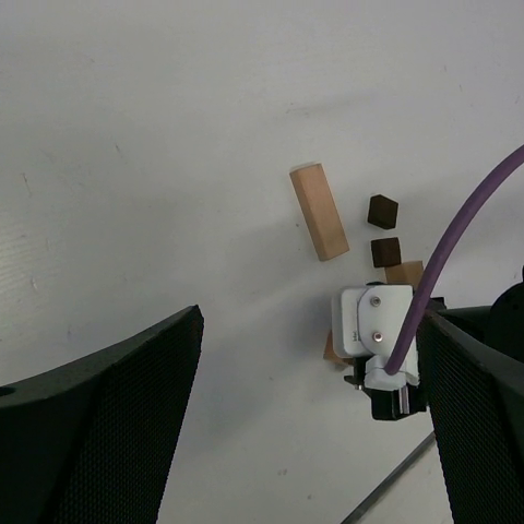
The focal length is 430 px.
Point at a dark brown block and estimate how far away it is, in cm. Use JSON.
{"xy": [383, 210], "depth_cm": 45.7}
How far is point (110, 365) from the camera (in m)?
0.093
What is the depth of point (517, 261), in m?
0.635
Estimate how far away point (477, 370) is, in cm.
9.1
